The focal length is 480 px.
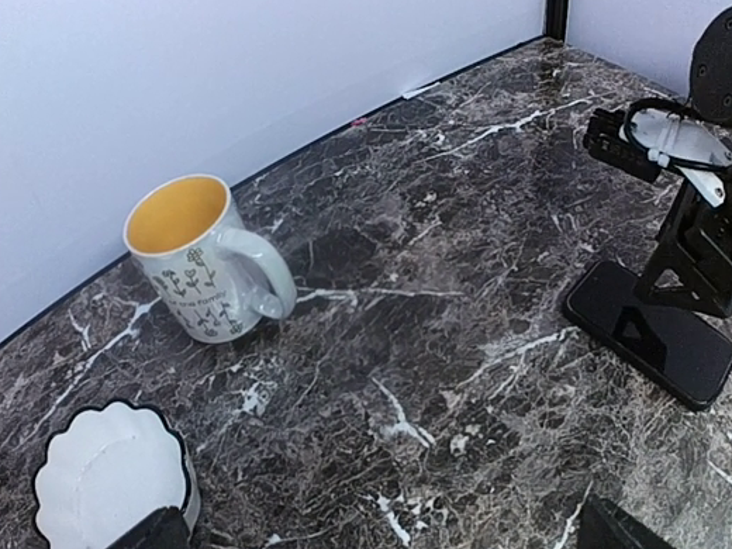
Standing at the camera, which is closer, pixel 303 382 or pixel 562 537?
pixel 562 537

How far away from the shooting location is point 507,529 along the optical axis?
27.4 cm

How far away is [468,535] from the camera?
0.904 ft

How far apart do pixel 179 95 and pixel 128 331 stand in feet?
0.806

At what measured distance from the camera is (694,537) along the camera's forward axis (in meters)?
0.241

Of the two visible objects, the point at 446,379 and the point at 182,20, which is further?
the point at 182,20

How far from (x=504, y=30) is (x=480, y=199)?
411mm

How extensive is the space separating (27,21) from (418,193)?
0.421m

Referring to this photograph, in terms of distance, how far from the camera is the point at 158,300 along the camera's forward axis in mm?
440

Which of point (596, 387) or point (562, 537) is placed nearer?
point (562, 537)

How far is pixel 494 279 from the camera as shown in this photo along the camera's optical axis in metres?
0.407

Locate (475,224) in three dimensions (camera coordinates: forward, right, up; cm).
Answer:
(45.2, 10.4, 4.8)

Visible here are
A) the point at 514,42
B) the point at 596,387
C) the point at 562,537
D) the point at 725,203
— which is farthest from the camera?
the point at 514,42

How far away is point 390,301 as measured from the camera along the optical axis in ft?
1.331

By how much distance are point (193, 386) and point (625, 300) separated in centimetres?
36.5

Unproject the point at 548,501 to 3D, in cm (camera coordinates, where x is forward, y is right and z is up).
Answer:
(28.1, 12.1, -15.1)

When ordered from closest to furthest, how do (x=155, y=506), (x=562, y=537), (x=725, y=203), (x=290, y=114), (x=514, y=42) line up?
(x=725, y=203)
(x=562, y=537)
(x=155, y=506)
(x=290, y=114)
(x=514, y=42)

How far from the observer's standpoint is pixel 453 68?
2.242 feet

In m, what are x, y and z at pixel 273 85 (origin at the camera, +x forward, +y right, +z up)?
(0.520, -0.106, 0.217)

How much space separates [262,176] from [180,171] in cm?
9.5

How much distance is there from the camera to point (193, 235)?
0.376 metres

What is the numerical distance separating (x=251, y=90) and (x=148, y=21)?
0.146m

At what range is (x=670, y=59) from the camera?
625mm
